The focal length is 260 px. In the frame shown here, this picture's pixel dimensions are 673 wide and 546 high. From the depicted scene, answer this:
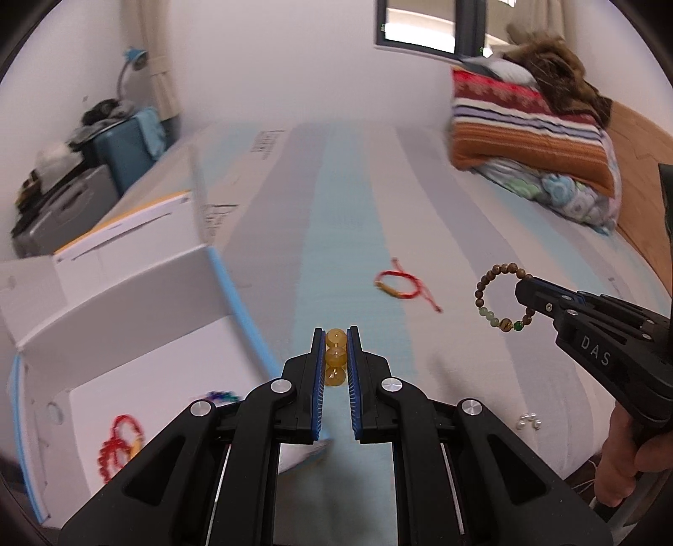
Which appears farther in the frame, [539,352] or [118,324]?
[539,352]

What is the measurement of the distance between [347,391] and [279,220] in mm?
370

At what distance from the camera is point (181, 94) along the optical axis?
2.862 ft

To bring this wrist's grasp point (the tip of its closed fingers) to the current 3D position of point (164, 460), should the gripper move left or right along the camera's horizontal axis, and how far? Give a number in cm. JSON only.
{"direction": "left", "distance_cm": 4.4}

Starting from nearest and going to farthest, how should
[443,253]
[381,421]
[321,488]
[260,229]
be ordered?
[381,421]
[321,488]
[443,253]
[260,229]

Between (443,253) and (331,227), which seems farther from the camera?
(331,227)

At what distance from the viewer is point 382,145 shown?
884 millimetres

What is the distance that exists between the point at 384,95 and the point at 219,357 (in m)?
1.204

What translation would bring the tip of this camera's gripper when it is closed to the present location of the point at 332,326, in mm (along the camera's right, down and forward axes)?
(-2, 31, 198)

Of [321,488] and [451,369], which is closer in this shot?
[321,488]

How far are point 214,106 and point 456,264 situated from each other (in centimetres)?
125.0

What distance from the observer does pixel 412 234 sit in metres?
0.494

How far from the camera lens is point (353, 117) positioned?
1037 millimetres

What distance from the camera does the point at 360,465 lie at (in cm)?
20.8

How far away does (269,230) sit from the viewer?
0.489m

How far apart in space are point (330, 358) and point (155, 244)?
0.454m

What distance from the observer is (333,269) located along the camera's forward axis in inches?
16.13

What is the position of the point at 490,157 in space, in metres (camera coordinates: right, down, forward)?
(0.556, -0.421, 0.728)

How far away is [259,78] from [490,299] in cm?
122.9

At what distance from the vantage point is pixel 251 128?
3.181 feet

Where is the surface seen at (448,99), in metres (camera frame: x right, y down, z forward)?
(0.547, -0.848, 0.938)

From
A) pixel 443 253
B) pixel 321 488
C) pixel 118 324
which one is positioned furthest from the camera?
pixel 443 253

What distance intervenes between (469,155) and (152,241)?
0.977 metres

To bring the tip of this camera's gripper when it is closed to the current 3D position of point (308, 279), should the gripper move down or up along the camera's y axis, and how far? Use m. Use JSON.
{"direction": "up", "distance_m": 0.029}

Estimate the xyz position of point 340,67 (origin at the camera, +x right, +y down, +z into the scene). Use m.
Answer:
(0.024, -0.924, 0.874)

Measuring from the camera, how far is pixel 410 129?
101.6 cm

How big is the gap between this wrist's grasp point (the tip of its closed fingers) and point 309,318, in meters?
0.210
